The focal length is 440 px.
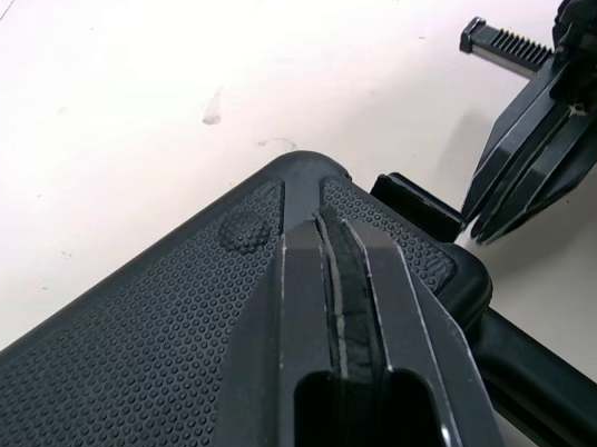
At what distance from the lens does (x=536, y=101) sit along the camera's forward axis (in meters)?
0.15

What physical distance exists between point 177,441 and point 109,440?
1.4cm

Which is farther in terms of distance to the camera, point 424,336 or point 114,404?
point 114,404

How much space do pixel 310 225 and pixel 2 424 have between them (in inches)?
3.08

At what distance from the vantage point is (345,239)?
78mm

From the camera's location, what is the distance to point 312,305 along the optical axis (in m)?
0.06

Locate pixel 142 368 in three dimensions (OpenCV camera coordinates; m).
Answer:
(-0.034, 0.032, 0.095)

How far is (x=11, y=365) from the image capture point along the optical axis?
0.333 ft

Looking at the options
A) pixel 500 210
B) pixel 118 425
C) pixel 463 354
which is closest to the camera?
pixel 463 354

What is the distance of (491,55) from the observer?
18.6 centimetres

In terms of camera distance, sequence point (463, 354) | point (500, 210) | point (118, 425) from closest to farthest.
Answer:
point (463, 354) < point (118, 425) < point (500, 210)

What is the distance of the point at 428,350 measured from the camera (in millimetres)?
58

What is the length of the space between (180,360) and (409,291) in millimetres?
55

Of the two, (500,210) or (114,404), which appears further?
(500,210)

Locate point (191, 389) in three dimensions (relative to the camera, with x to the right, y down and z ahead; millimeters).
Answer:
(-22, 35, 90)

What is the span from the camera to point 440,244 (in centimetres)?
10.7

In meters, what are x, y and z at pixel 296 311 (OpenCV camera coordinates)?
(0.000, 0.012, 0.061)

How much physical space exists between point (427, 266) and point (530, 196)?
56 millimetres

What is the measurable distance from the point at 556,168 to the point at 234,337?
12.1cm

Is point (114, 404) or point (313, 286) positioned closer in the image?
point (313, 286)

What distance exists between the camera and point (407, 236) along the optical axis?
10.8cm

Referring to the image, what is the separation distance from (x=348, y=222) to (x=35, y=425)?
7.8 cm

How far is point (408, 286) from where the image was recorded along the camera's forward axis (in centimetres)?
6.7
